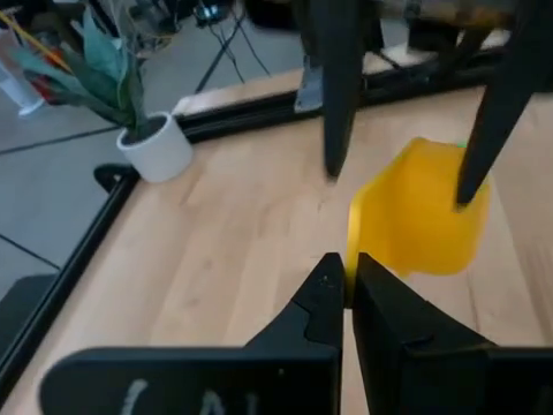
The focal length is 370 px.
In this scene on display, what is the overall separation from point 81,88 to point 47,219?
7.532 ft

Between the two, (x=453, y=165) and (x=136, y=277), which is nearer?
(x=453, y=165)

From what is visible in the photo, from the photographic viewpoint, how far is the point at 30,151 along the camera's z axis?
3458mm

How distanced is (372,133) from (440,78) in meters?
0.128

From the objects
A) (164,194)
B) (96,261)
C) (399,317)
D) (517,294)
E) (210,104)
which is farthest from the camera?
(210,104)

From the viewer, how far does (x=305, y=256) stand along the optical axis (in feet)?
1.365

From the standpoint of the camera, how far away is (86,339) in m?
0.454

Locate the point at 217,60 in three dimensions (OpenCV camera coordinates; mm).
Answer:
(-535, -1350, 3504)

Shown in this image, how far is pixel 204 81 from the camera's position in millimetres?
3274

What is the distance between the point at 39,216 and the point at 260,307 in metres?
2.653

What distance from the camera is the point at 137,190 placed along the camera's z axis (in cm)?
64.7

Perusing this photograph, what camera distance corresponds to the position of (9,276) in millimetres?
2190

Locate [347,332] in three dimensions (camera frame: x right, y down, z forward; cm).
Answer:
(6.5, 11.4, 33.3)

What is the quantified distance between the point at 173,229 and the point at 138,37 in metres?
4.818

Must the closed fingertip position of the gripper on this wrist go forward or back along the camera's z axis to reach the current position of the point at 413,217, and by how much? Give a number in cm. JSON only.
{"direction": "forward", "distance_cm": 4.3}

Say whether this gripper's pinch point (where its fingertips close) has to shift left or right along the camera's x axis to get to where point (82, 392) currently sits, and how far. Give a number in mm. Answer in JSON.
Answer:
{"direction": "left", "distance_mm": 40}

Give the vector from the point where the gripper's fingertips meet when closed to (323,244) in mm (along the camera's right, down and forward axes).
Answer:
(32, 22, 309)

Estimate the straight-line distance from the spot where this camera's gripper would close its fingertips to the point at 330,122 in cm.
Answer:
5.9

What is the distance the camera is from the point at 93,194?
2525mm

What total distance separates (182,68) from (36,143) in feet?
4.844

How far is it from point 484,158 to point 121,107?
1.790 feet

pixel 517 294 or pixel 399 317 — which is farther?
pixel 517 294

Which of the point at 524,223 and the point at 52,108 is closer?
the point at 524,223

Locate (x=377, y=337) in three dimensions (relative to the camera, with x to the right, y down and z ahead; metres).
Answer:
(0.020, 0.026, 0.073)

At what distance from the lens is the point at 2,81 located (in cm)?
412.9

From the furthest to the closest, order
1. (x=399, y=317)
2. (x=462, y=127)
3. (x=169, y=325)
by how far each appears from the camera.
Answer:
(x=462, y=127)
(x=169, y=325)
(x=399, y=317)

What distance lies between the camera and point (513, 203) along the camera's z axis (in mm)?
359
